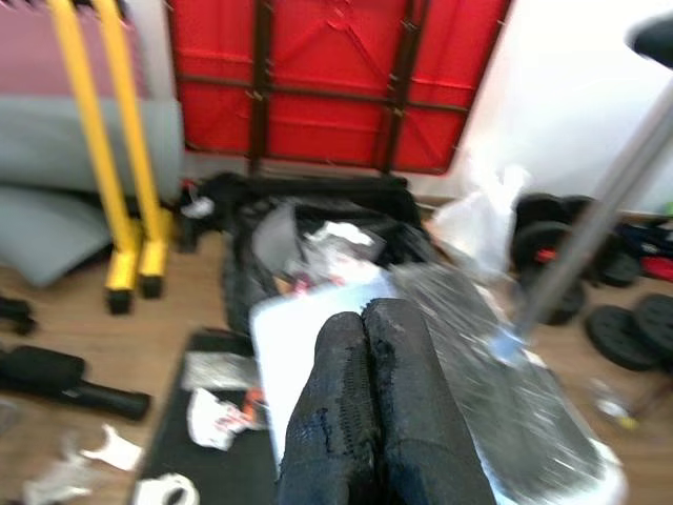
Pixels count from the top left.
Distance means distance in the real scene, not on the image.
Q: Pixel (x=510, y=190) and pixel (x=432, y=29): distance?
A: About 51.3 cm.
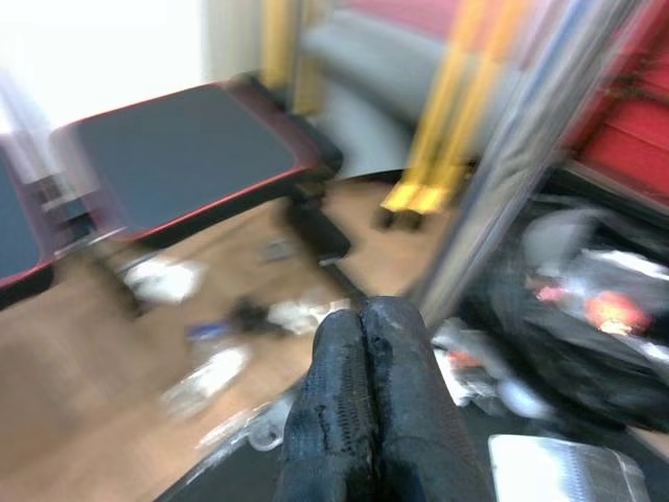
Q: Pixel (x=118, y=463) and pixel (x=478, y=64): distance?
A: About 114.7 cm.
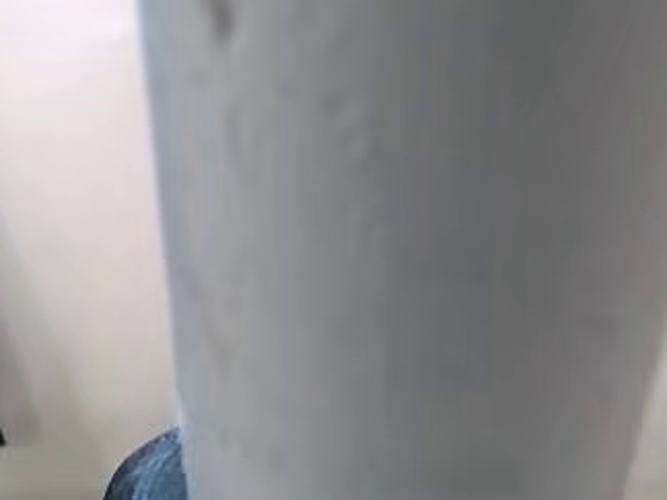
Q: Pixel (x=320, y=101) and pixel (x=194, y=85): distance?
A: About 0.9 cm.
